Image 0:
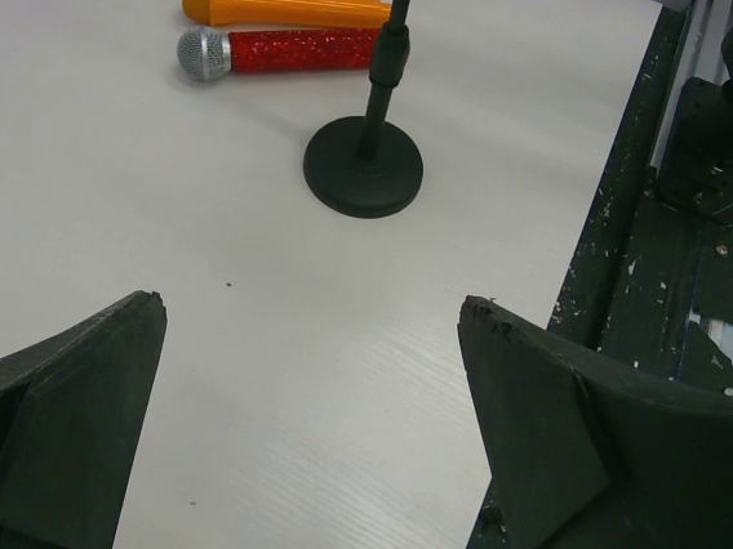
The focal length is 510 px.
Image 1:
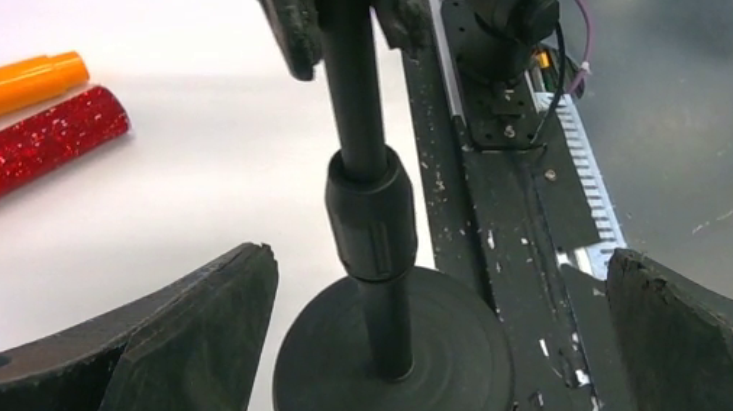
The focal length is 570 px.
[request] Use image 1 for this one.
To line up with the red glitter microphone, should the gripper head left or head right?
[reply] left
